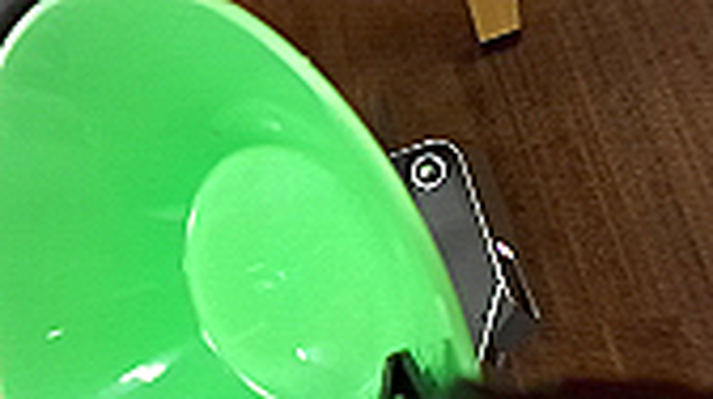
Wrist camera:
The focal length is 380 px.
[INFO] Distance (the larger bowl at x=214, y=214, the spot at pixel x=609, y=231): 803 mm
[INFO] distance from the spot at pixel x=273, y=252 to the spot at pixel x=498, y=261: 559 mm
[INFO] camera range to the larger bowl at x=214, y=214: 181 mm
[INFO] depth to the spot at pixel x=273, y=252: 174 mm
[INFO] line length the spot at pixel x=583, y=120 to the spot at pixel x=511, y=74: 183 mm
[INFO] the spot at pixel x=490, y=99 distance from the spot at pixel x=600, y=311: 496 mm
